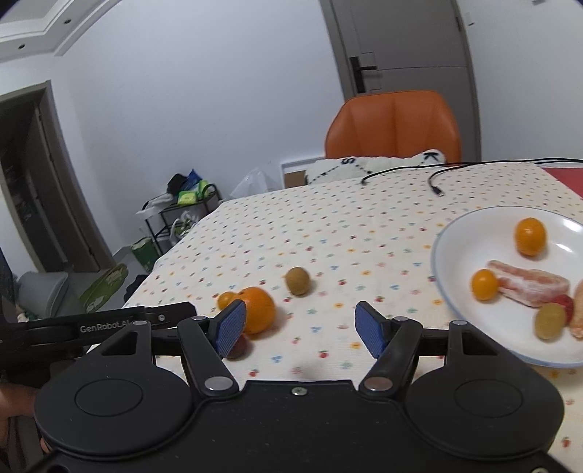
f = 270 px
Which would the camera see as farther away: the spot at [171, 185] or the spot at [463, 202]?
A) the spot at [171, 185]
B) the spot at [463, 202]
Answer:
A
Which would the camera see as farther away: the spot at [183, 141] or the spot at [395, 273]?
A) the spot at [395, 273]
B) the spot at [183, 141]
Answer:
B
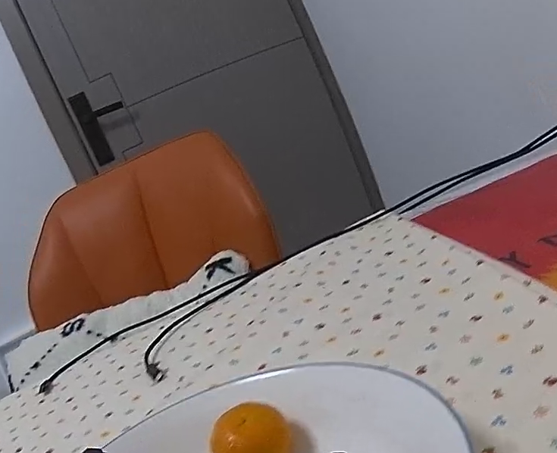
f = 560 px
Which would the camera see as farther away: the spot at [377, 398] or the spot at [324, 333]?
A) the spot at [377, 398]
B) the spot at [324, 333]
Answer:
B
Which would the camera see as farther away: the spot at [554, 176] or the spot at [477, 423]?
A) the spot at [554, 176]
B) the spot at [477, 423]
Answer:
A
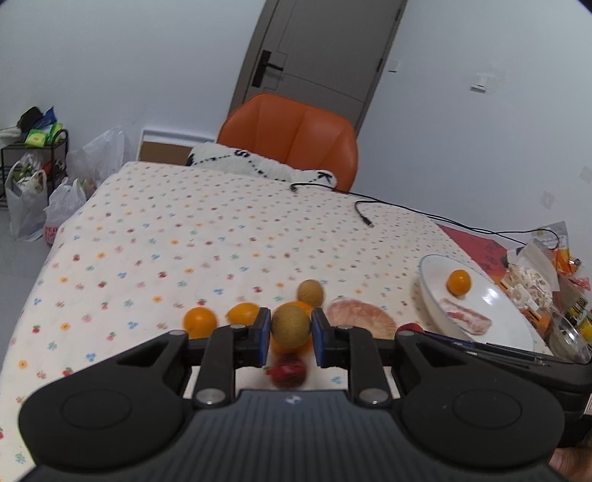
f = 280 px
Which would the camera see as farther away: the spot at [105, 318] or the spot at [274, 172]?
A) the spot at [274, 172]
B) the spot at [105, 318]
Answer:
A
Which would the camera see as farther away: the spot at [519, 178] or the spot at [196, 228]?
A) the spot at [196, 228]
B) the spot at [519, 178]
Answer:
B
